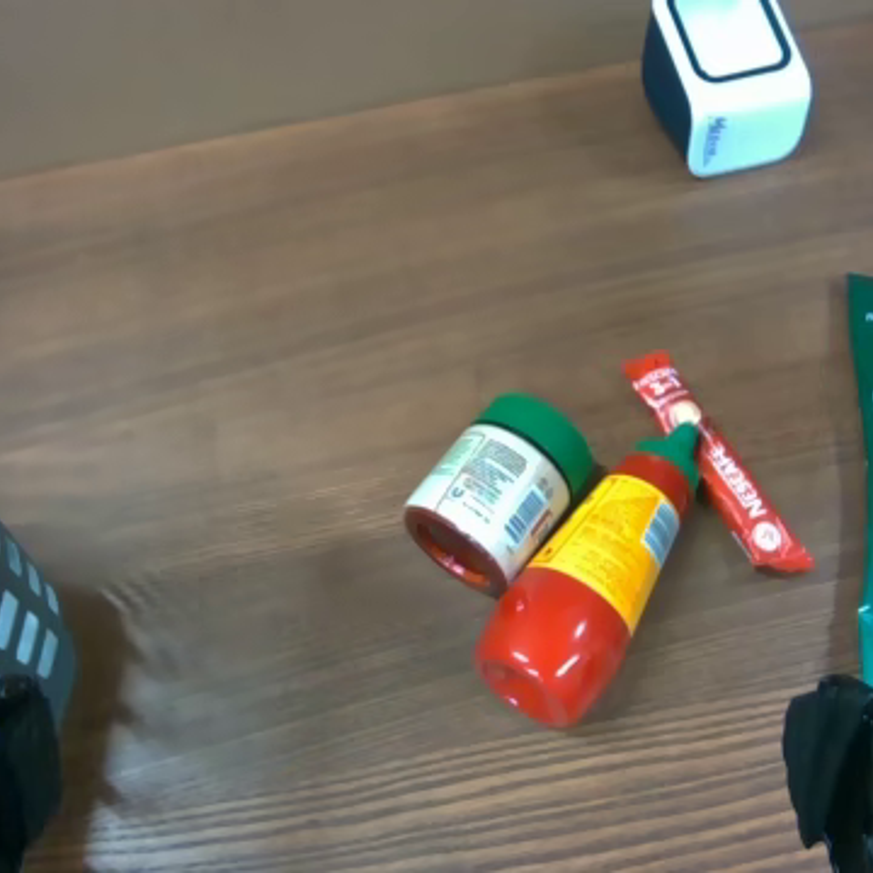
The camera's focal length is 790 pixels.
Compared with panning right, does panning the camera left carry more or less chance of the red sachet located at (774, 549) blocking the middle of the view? less
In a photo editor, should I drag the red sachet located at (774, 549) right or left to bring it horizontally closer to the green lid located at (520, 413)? left
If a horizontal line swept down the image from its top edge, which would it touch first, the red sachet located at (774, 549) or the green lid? the green lid
